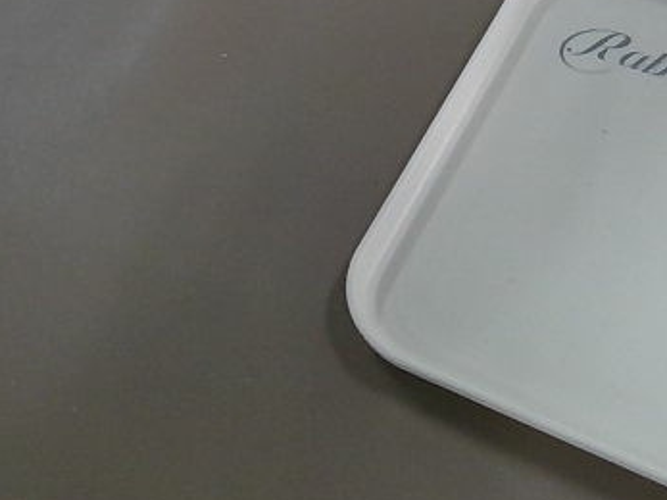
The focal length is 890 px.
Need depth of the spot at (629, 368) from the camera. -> 0.307 m
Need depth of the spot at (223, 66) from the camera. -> 0.402 m
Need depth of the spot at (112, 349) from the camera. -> 0.337 m
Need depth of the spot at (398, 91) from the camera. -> 0.382 m
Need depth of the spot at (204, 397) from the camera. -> 0.322 m
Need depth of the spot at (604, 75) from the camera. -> 0.371 m
